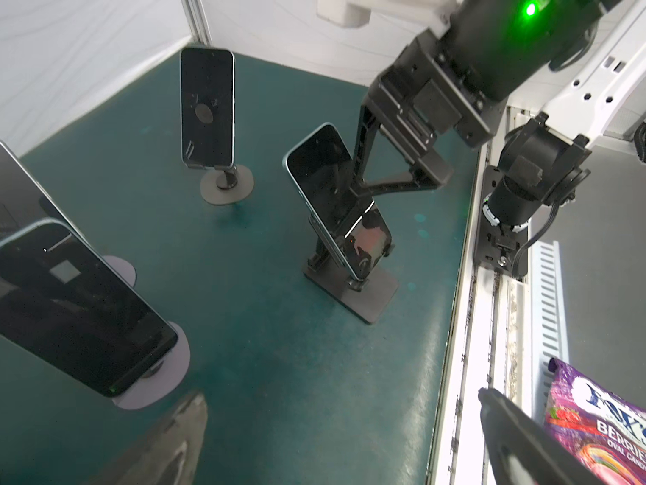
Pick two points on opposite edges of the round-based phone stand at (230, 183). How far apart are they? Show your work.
True span ≈ 8.1 cm
Opposite edges: (200, 190), (253, 179)
Span in the image = √((253 - 200)² + (190 - 179)²) = 54 px
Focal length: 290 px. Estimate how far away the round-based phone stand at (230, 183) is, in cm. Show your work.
Depth = focal length · true span / span in the image = 290 · 8.1 / 54 = 43.5 cm
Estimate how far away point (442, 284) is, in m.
0.379
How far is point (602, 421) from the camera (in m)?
0.275
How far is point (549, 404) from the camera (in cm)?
29.1
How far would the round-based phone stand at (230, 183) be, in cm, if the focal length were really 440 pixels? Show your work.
Depth = focal length · true span / span in the image = 440 · 8.1 / 54 = 66.0 cm
